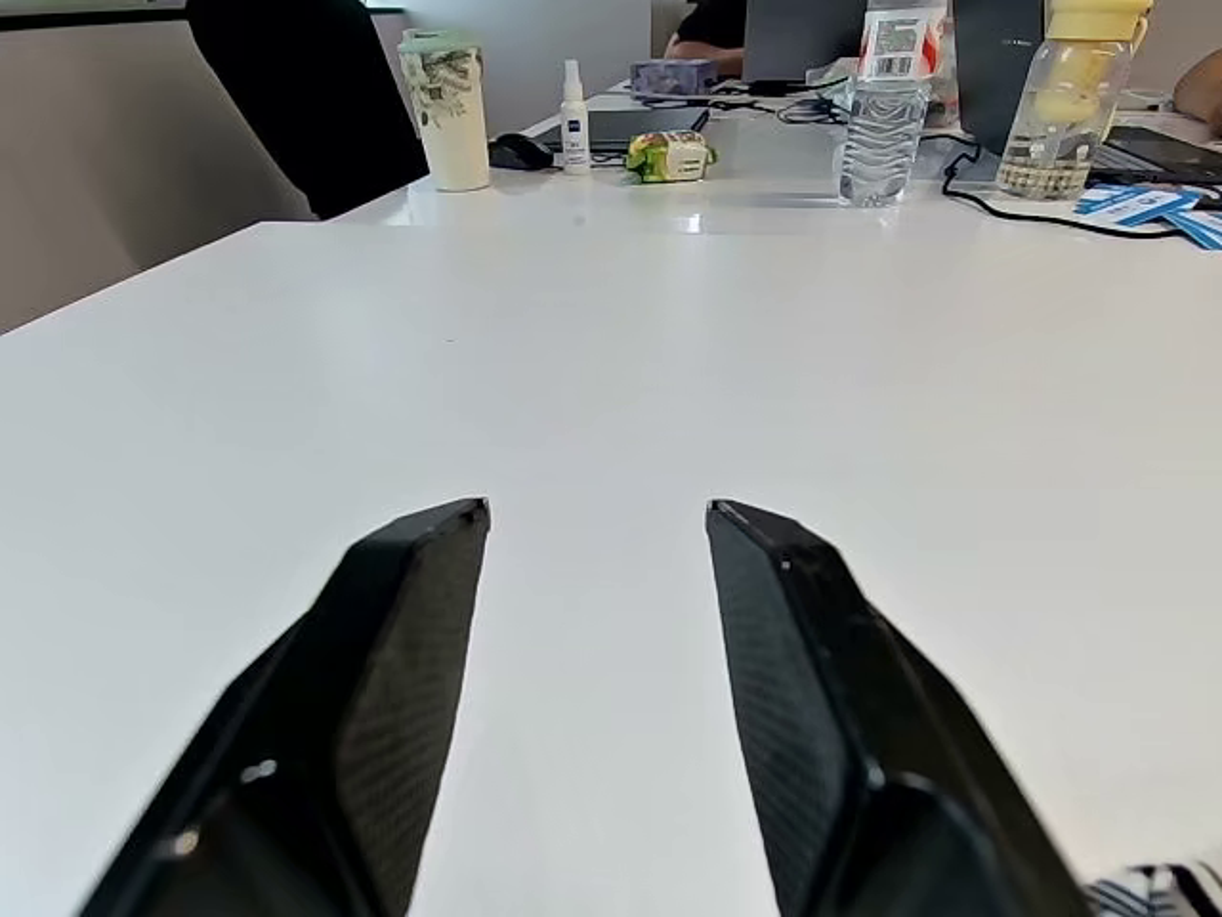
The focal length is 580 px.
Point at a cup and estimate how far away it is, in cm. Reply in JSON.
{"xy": [443, 111], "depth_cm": 65.6}
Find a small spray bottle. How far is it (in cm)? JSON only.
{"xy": [575, 115], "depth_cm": 73.8}
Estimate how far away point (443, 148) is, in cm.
68.5
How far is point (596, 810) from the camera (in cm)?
15.8
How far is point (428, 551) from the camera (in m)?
0.074
